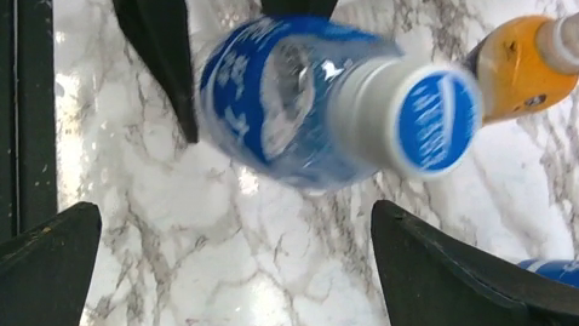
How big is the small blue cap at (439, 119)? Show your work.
Actual span ≈ 2.5 cm
Edge pixels: (439, 70), (439, 171)
Span in pixels = 171 - 70 = 101 px
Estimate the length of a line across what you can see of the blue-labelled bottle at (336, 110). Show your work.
Actual span ≈ 5.6 cm
Edge pixels: (313, 188), (361, 30)
Span in pixels = sqrt((361 - 313)^2 + (188 - 30)^2) = 165 px
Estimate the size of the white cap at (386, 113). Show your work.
Actual span ≈ 3.7 cm
Edge pixels: (331, 105), (477, 128)
Span in pixels = sqrt((477 - 331)^2 + (128 - 105)^2) = 148 px
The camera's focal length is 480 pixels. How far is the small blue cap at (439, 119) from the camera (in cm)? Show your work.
Depth = focal length * actual span / span in pixels = 480 * 2.5 / 101 = 11.9 cm
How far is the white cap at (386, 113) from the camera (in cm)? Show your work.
Depth = focal length * actual span / span in pixels = 480 * 3.7 / 148 = 12.0 cm
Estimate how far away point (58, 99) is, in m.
0.436
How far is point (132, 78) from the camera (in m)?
0.448
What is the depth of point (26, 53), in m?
0.443
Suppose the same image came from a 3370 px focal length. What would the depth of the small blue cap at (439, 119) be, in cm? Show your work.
Depth = focal length * actual span / span in pixels = 3370 * 2.5 / 101 = 83.4 cm
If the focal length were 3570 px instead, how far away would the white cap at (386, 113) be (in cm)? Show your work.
Depth = focal length * actual span / span in pixels = 3570 * 3.7 / 148 = 89.2 cm
